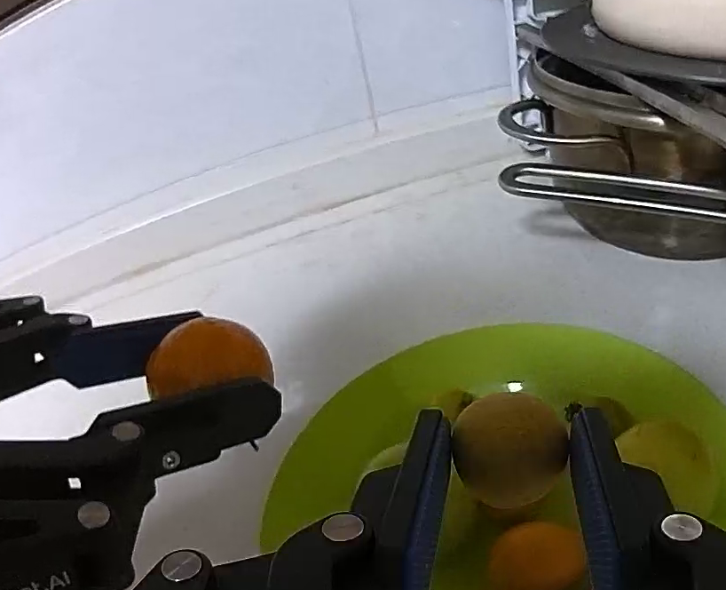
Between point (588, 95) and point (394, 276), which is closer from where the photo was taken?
point (588, 95)

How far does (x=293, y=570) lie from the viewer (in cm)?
7.4

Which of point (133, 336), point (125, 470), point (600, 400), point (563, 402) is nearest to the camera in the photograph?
point (125, 470)

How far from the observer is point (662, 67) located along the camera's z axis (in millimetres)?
241

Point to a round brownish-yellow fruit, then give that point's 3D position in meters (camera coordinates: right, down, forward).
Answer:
(511,452), at (0.031, 0.034, 0.112)

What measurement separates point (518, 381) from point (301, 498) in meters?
0.12

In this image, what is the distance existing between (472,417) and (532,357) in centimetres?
16.2

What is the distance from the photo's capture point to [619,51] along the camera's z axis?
0.883ft

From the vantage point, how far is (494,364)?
275 mm

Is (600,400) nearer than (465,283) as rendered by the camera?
Yes

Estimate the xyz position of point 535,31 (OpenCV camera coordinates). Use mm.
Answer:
(117, -192, 350)

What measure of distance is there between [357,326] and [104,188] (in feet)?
0.90

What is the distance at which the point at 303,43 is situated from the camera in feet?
1.32

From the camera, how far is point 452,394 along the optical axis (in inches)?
9.92

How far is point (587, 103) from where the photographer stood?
280mm

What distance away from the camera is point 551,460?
0.11 metres

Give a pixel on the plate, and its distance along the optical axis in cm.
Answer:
(316,492), 24.6 cm

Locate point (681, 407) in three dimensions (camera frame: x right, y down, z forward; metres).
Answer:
(0.143, 0.054, 0.217)

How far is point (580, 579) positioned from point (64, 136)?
47.8 centimetres
